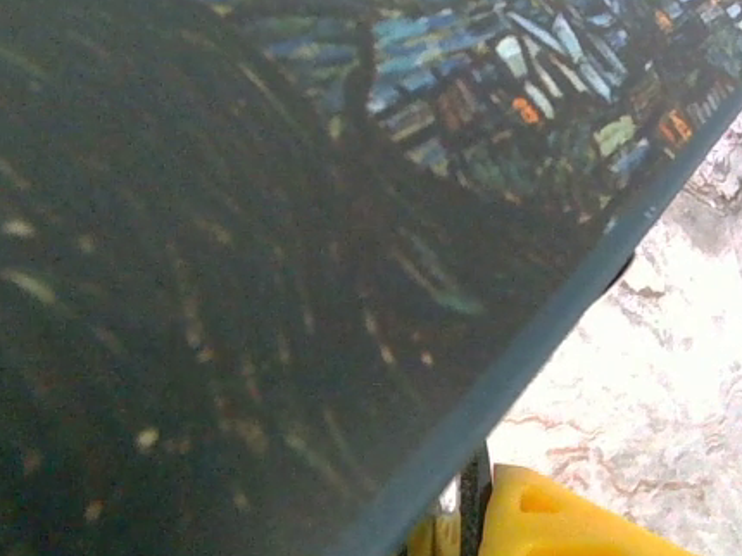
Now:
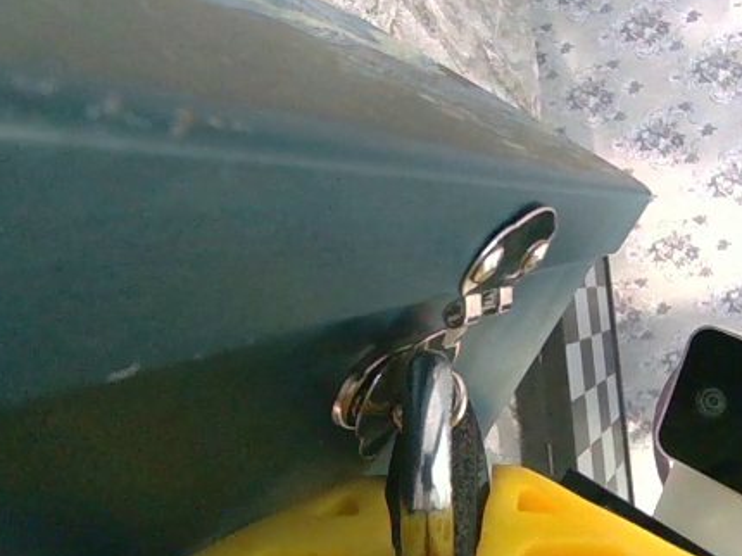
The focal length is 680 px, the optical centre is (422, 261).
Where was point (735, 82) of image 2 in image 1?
out of view
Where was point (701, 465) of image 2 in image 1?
out of view
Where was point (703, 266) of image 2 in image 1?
out of view
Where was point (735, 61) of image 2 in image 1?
out of view
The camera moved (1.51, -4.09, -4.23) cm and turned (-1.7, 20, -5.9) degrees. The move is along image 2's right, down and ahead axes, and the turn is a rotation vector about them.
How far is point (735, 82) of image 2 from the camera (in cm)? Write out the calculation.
In image 1: out of view, so can't triangulate
Depth by eye ≈ 66.3 cm
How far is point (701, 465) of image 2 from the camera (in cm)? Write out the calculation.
In image 1: out of view, so can't triangulate
Depth by eye ≈ 19.4 cm
